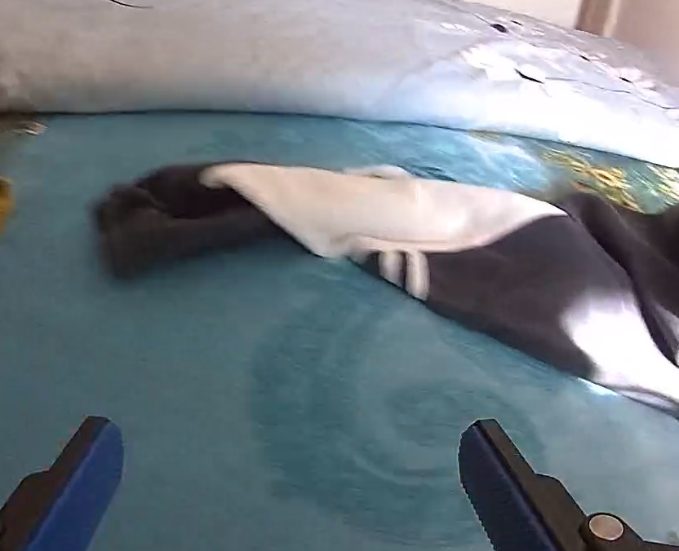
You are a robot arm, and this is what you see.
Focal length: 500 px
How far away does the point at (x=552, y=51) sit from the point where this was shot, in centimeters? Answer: 82.3cm
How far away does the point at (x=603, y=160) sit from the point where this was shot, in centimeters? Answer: 57.9cm
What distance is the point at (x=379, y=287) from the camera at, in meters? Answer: 0.331m
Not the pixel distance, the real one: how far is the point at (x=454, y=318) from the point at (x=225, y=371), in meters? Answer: 0.146m
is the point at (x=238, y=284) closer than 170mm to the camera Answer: no
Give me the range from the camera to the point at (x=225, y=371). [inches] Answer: 10.2in
